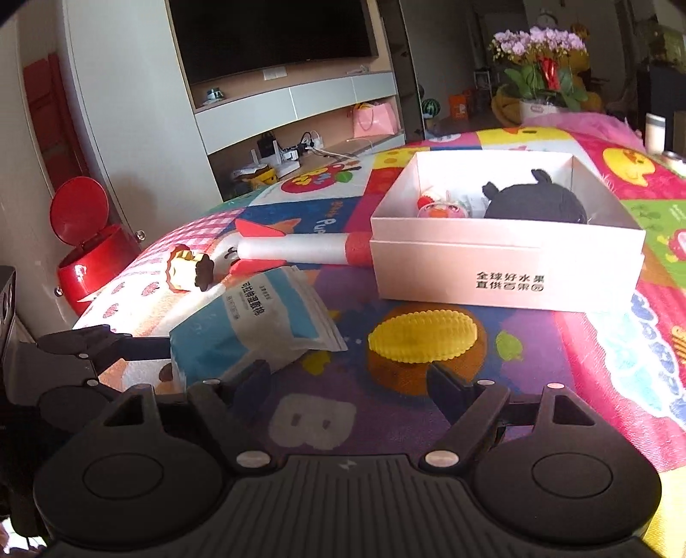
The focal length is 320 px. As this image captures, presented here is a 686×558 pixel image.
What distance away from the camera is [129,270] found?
436 millimetres

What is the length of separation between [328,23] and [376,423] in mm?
2298

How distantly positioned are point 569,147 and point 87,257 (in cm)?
101.8

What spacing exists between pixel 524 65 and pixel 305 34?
4.259ft

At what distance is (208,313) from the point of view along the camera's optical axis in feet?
0.659

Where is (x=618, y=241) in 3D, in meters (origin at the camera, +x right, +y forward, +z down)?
(0.173, 0.147, -0.030)

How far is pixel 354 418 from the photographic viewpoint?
0.558 feet

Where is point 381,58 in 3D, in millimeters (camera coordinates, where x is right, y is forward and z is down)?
(266, 2021, -1805)

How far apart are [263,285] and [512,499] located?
19.4 centimetres

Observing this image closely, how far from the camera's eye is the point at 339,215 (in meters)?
0.406

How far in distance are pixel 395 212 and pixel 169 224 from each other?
3.800 ft

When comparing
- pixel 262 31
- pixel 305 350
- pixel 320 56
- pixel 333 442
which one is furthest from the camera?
pixel 320 56

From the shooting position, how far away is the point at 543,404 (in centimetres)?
7.1

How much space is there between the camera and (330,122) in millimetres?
2105

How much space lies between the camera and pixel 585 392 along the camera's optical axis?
0.140 m

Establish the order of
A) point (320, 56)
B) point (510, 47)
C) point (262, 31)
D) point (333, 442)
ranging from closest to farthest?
point (333, 442) < point (510, 47) < point (262, 31) < point (320, 56)

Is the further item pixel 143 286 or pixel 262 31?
pixel 262 31

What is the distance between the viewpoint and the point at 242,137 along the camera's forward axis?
1304 millimetres

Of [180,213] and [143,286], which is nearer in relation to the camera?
[143,286]

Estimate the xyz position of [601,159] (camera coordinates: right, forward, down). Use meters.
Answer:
(0.443, 0.391, -0.227)

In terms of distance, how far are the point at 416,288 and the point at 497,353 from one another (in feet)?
0.248

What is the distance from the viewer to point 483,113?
3821mm
